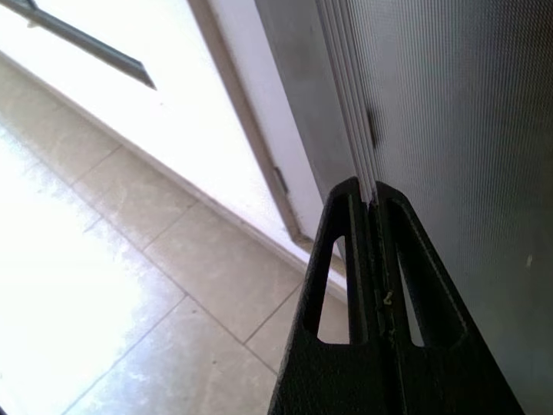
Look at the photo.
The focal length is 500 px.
- depth to the point at <300, 184>: 1.22 m
- depth reading for the point at <161, 407>: 1.46 m
- farthest of the point at <65, 7> and the point at <4, 64>: the point at <4, 64>
- the point at <34, 412> range from camera: 1.58 m
- the point at <51, 128> camera depth: 2.48 m
